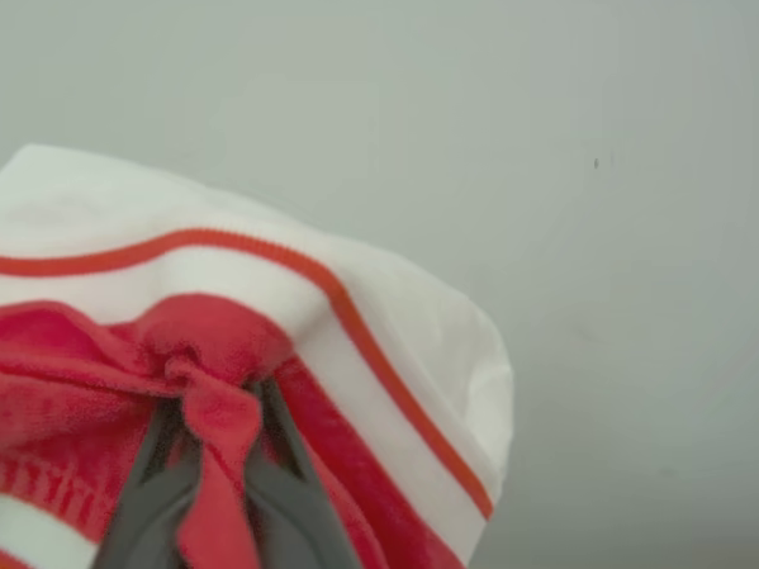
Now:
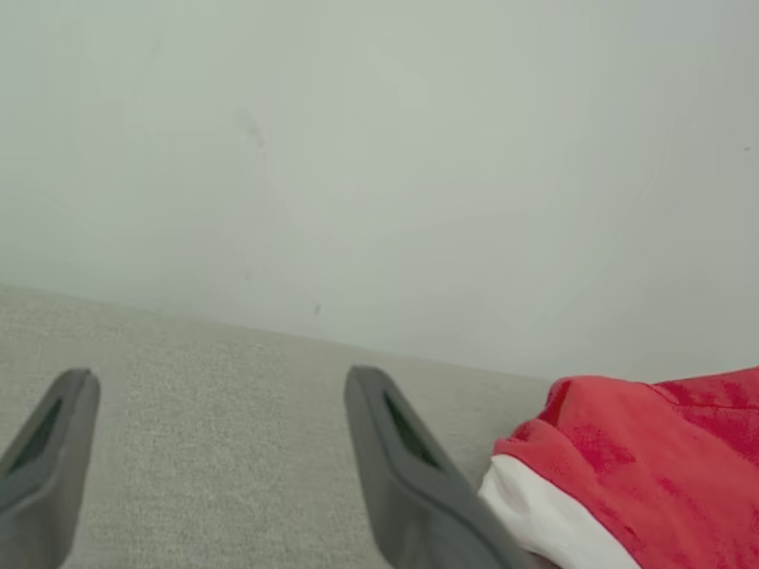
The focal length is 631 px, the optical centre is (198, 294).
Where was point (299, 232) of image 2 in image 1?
[712, 438]
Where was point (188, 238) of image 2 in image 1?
[581, 454]
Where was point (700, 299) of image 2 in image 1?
out of view
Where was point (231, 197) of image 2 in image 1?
[629, 414]
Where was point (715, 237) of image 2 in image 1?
out of view
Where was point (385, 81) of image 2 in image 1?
out of view
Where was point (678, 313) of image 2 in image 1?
out of view
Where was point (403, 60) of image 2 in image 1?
out of view
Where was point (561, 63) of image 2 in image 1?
out of view
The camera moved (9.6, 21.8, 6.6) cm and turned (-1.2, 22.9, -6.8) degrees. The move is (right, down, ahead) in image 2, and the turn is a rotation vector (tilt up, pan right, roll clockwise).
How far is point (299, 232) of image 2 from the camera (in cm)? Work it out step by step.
Match in image 1: (712, 438)
Lens distortion: too large to triangulate
Depth ≈ 62.3 cm
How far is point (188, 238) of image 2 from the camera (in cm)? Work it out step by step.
Match in image 1: (581, 454)
Lens distortion: small
Corrected for the turn = (581, 454) rotated by (1.2, -22.9, 6.8) degrees = (273, 444)
Disparity in y = 444 - 238 = 206 px
Pixels from centre = 444 - 294 = 150 px
Depth = (focal length · move down - pixels from centre · move ahead) / disparity = (631 · 21.8 - 150 · 6.6) / 206 = (13755.8 - 990) / 206 = 12765.8 / 206 = 62.0 cm
